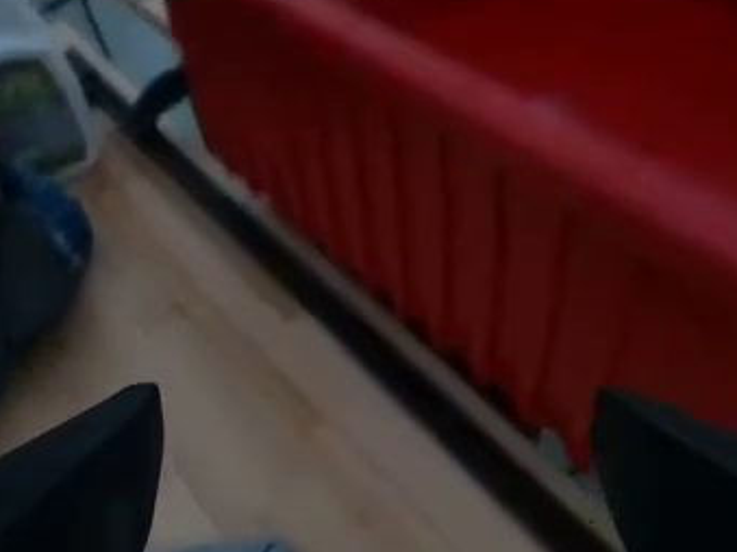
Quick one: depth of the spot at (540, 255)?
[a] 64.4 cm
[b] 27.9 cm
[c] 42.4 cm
[b] 27.9 cm
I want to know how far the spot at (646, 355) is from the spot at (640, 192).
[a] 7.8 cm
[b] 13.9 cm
[a] 7.8 cm
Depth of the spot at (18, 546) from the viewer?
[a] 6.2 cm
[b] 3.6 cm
[a] 6.2 cm
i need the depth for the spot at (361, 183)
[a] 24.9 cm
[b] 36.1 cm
[b] 36.1 cm
